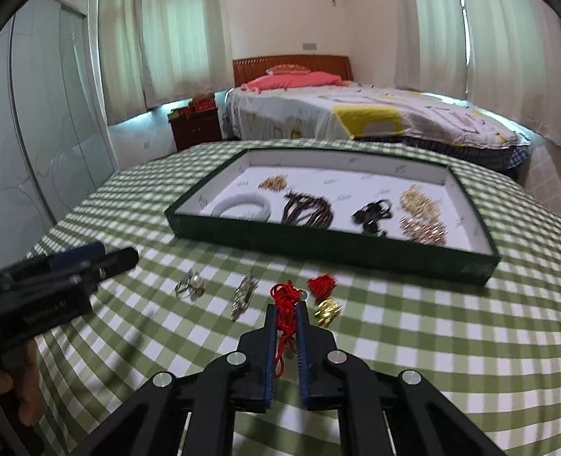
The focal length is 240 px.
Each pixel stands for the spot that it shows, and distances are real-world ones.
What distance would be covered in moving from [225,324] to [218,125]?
2209 mm

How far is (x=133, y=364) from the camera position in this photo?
13.4 cm

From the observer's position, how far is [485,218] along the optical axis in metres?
0.234

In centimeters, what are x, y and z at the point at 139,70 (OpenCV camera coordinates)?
(-134.8, -157.0, 165.0)

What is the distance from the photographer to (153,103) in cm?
189.7

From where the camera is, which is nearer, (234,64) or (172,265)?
(172,265)

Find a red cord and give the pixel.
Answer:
[284,311]

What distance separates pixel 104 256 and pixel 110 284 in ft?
0.358

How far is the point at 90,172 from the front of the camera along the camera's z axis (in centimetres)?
155.7

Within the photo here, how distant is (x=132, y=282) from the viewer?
20.7 cm

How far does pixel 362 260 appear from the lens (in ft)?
0.619

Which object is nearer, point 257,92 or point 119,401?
point 119,401

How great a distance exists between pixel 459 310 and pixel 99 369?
293mm

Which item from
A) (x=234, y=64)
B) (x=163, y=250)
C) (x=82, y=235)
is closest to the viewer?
(x=163, y=250)

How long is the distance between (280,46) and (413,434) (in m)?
2.942

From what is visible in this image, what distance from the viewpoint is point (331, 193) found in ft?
0.993

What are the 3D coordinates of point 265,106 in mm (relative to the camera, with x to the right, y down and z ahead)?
(-68, -565, 1015)

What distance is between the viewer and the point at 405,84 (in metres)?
1.643
